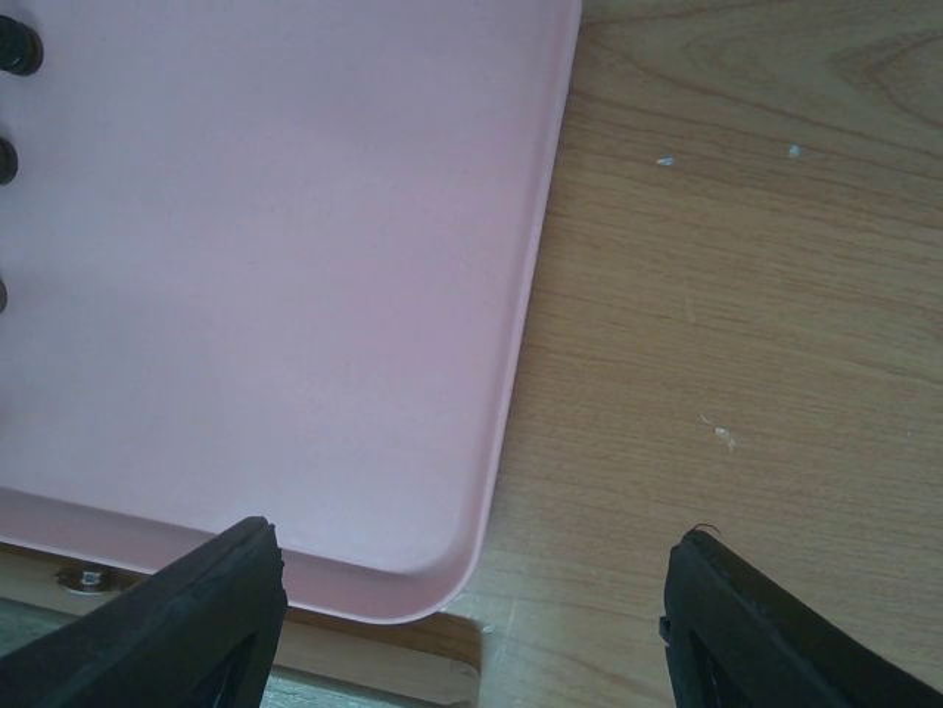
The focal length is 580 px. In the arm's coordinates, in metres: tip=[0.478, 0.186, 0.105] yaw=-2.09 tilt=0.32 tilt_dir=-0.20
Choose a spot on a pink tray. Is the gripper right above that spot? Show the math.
Pink tray: pixel (273, 205)
Where the gripper would land: (507, 428)
Offset right in the image ~ -0.074 m
Offset up in the image ~ 0.066 m
Image right, in the arm's axes = (cos(yaw), sin(yaw)) = (cos(-2.09), sin(-2.09)) = (-0.496, -0.868)
Image up, in the arm's axes = (-sin(yaw), cos(yaw)) = (0.868, -0.496)
Move = offset right * image right + offset up * image up = -0.074 * (-0.496, -0.868) + 0.066 * (0.868, -0.496) = (0.094, 0.031) m
Target = tip + move = (0.478, 0.186) + (0.094, 0.031) = (0.572, 0.217) m
Distance to move = sqrt(0.094**2 + 0.031**2) = 0.099 m
Lined up (within 0.02 m)? 0.099 >= 0.02, so no
